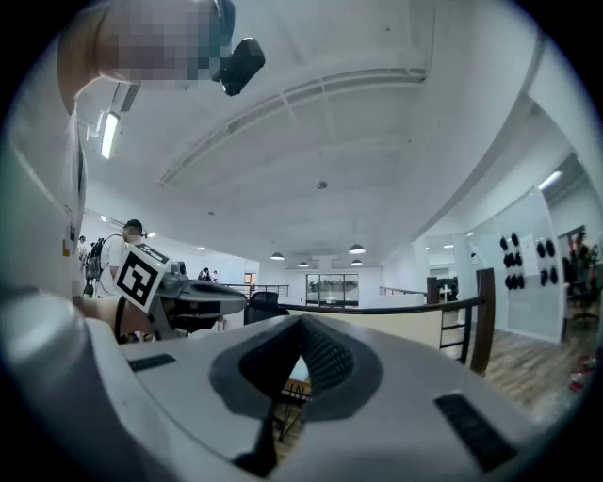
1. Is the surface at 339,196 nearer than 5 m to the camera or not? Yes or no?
yes
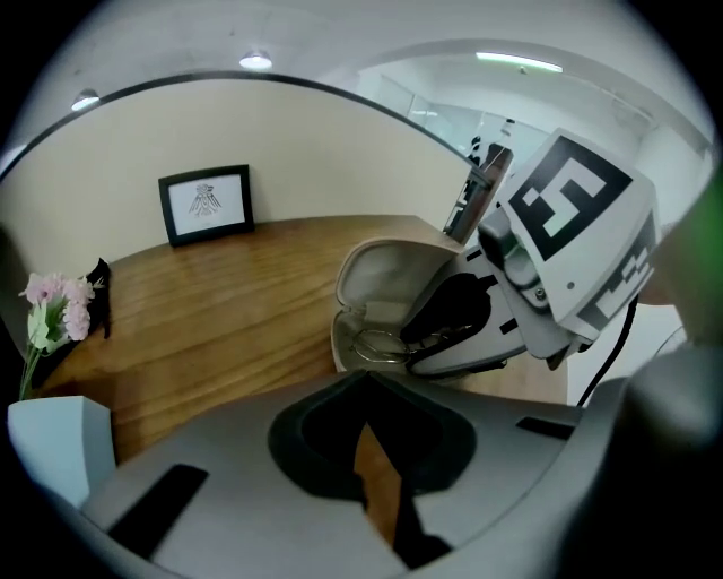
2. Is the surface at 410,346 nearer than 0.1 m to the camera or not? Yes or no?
no
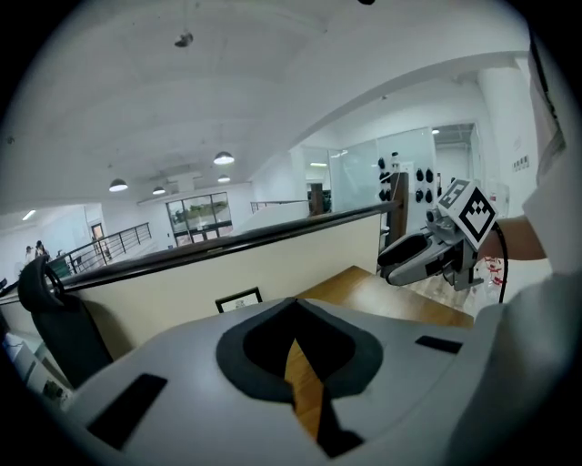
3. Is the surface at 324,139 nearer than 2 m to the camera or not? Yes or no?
no
